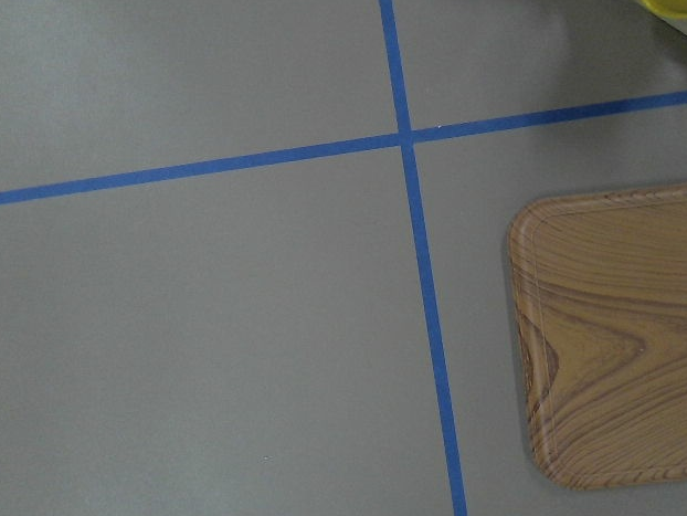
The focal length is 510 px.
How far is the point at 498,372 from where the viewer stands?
0.391 metres

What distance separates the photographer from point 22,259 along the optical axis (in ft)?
1.337

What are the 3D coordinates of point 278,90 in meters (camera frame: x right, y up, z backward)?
(-0.051, 0.132, -0.403)

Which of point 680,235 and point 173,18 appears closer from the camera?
point 680,235

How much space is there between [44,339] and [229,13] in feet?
0.971

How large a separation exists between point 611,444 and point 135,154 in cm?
42.3

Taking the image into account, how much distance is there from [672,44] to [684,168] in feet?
0.316

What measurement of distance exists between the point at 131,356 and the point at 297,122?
225 millimetres

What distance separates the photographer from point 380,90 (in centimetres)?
40.0

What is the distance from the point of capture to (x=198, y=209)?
0.403 m

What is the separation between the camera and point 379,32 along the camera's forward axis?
1.318ft

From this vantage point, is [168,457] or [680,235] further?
[168,457]

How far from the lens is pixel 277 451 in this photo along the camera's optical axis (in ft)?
1.300

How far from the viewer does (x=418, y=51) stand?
40.0 centimetres

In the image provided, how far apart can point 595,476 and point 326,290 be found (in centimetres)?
24.1

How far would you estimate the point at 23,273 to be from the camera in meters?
0.407

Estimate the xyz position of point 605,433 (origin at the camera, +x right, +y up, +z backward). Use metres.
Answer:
(0.192, -0.128, -0.372)

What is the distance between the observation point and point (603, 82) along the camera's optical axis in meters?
0.394

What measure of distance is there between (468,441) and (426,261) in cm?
14.1

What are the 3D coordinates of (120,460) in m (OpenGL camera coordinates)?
(-0.175, -0.159, -0.401)
